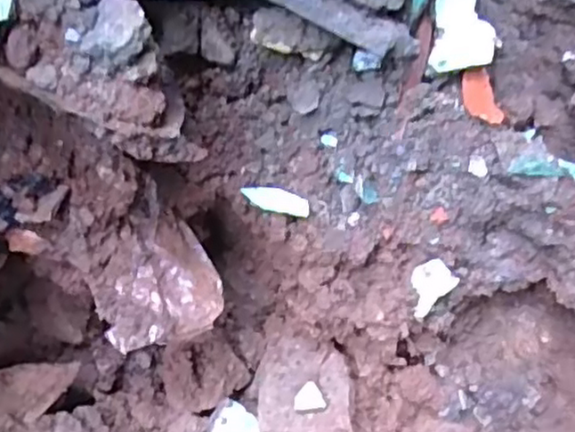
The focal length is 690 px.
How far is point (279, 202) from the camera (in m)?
0.40
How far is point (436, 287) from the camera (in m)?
0.43
